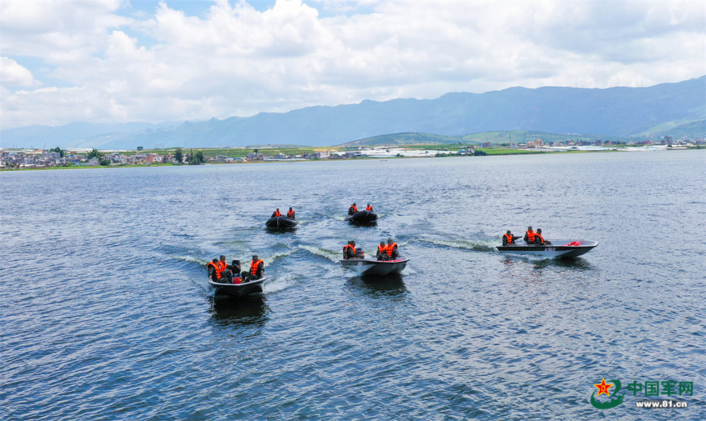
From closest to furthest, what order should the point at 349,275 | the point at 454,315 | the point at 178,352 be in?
the point at 178,352 < the point at 454,315 < the point at 349,275

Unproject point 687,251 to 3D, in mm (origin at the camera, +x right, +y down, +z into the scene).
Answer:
(30718, 3787, 44344)

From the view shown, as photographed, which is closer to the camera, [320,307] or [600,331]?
[600,331]

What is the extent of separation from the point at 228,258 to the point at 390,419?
1179 inches

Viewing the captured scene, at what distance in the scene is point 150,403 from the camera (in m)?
20.3

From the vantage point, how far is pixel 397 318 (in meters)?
29.6

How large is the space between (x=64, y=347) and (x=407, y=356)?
1835 cm

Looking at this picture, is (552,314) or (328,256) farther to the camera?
(328,256)

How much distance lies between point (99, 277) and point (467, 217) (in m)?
47.8

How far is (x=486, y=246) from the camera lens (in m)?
49.1

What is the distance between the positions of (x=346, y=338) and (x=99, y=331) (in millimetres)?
14575

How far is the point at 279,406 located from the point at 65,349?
13627 millimetres

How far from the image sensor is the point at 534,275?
126 ft

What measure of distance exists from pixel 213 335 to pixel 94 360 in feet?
19.7

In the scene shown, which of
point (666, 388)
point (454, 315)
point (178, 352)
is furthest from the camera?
point (454, 315)

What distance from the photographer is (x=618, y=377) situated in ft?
71.2

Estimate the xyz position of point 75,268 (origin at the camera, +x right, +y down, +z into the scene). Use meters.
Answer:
(-25.06, 5.25, 43.62)

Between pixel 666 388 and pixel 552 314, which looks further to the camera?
pixel 552 314

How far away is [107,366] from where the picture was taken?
77.7ft

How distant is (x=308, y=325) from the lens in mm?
28578

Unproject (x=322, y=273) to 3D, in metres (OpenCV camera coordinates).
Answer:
(-2.53, 5.33, 40.78)

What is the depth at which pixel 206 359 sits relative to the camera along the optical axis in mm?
24312

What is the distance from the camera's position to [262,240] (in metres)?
55.5
